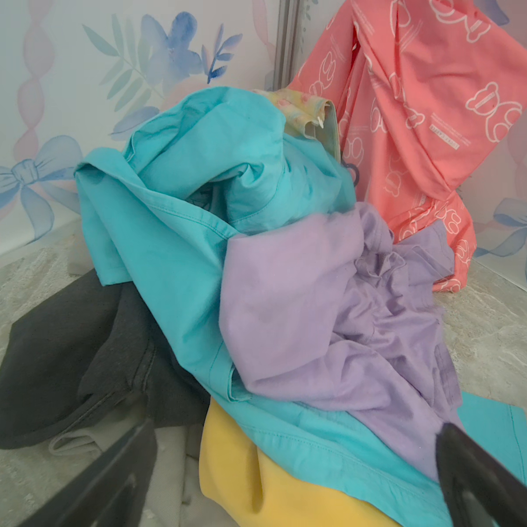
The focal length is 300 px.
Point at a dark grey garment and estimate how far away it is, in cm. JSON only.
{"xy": [103, 357], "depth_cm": 24.9}
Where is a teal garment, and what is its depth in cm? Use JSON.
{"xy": [209, 176], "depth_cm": 25.3}
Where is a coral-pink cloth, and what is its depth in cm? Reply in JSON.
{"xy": [428, 79], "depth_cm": 35.9}
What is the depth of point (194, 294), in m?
0.243
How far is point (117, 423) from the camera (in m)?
0.273
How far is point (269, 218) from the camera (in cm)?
28.1
